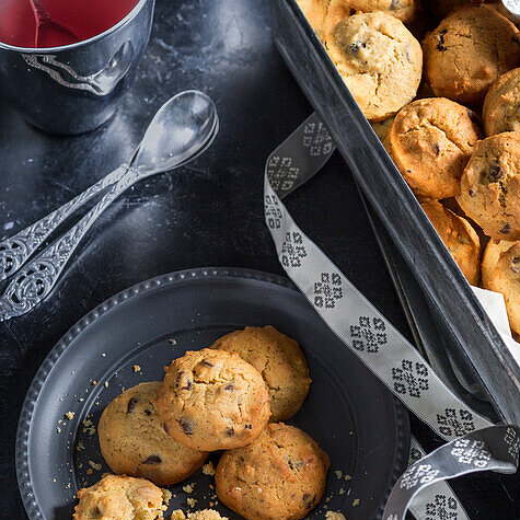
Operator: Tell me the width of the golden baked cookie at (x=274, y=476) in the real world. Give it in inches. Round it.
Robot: ~2 in
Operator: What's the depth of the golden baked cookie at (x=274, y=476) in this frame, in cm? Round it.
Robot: ~76 cm
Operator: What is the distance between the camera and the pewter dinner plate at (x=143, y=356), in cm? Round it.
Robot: ~81 cm
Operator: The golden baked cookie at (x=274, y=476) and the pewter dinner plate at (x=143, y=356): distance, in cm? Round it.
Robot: ~9 cm
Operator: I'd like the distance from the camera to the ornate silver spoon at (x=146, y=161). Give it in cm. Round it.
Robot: ~86 cm
